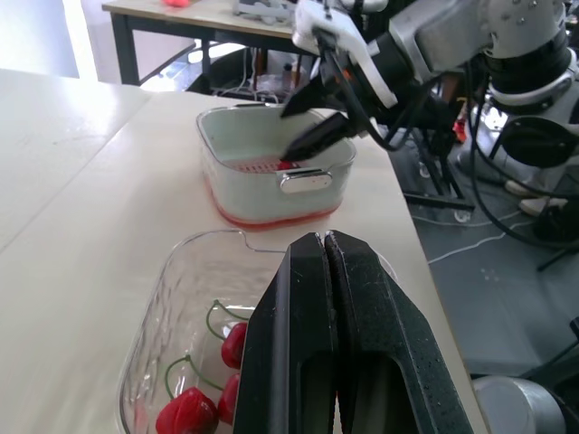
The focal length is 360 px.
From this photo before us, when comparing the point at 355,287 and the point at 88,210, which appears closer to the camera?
the point at 355,287

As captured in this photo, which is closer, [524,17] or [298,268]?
[298,268]

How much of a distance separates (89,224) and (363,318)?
1.157 ft

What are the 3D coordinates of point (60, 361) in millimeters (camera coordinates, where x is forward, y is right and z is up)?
(236, -154, -96)

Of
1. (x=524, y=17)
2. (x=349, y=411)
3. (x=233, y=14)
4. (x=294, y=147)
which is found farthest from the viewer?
(x=233, y=14)

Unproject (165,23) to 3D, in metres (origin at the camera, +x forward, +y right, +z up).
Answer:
(1.044, -0.370, 0.575)

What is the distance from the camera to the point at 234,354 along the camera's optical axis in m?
0.234

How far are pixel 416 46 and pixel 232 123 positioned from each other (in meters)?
0.233

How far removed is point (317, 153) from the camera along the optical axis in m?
0.350

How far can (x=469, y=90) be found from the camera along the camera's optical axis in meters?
0.356

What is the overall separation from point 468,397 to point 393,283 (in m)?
0.241

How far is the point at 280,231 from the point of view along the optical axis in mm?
362

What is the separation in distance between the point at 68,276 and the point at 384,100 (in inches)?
11.65

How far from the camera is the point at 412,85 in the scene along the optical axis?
0.284 meters

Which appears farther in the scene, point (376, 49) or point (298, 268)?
point (376, 49)

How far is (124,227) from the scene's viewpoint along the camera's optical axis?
345 mm

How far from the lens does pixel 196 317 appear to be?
0.886 ft

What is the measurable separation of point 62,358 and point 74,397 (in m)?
0.031

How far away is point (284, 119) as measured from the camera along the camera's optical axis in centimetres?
43.9

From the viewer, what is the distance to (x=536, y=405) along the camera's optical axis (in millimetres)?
346

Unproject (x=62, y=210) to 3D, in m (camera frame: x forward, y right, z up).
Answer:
(0.358, -0.230, 0.008)

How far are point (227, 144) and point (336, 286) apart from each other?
39.3cm

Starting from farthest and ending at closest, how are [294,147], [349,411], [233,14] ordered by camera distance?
[233,14], [294,147], [349,411]
